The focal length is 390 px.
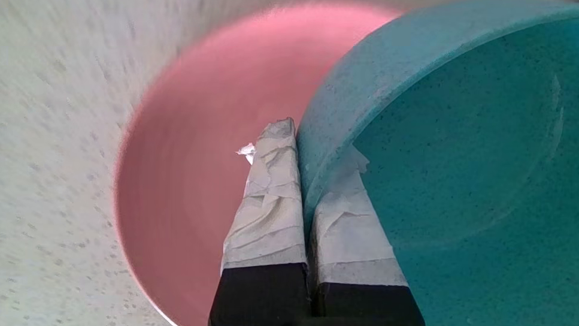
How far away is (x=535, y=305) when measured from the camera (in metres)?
0.160

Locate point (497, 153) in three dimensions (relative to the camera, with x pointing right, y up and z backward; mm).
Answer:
(87, 4, -171)

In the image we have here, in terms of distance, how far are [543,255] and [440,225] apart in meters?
0.039

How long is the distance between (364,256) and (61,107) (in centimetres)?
18.5

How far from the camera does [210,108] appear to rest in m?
0.200

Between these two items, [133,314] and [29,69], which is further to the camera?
[133,314]

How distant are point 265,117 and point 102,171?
0.097 m

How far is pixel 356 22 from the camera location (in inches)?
7.30

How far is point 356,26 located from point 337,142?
109 mm

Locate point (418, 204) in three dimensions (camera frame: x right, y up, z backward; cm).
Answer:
(5.7, -1.8, -17.9)

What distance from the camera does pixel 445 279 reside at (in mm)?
176

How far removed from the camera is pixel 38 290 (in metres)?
0.231

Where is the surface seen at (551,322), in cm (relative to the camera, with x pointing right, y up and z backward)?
(9.8, -5.9, -15.5)

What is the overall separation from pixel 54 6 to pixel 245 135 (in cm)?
11.7

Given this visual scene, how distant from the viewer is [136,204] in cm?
19.7

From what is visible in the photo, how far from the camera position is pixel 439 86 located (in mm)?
150

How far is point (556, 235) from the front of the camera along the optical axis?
0.166 meters

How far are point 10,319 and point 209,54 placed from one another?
0.695 ft

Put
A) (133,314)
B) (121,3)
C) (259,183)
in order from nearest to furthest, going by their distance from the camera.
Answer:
(259,183) → (121,3) → (133,314)

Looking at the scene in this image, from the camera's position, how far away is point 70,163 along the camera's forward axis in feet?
0.685

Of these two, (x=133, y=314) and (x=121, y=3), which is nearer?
(x=121, y=3)

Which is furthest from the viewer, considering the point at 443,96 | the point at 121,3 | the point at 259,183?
the point at 121,3

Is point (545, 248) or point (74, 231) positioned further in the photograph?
point (74, 231)
